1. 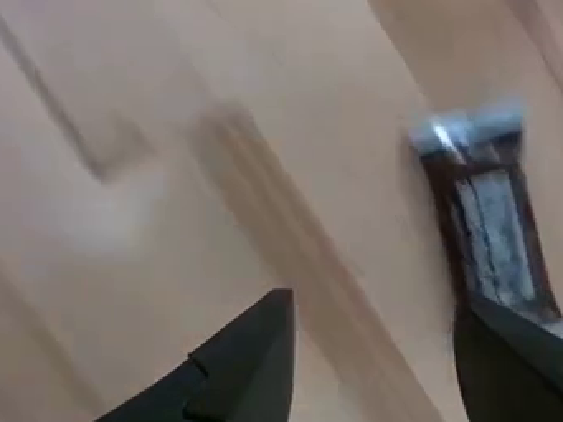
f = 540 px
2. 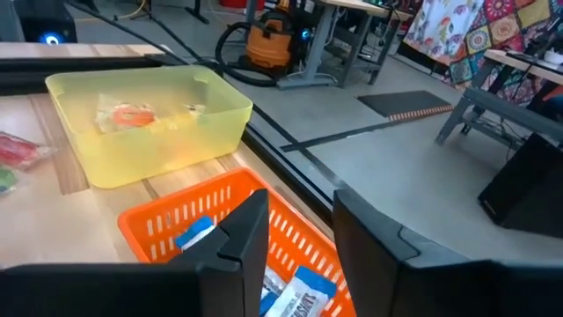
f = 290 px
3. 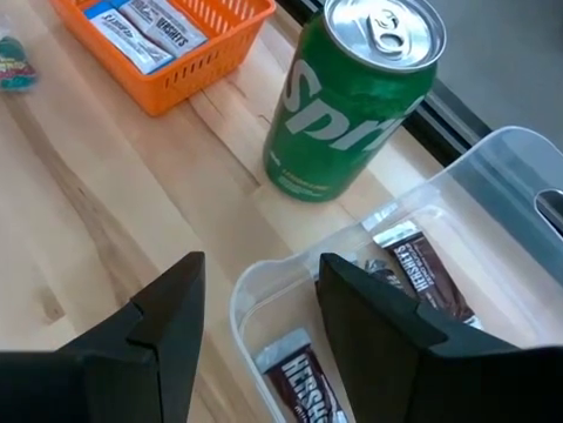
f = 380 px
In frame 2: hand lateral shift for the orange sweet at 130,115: 0.196 m to the left
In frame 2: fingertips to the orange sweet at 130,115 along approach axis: 0.251 m
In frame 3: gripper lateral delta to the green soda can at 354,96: 0.040 m to the right
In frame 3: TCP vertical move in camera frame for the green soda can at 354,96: up
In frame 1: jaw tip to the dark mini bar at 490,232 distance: 0.056 m
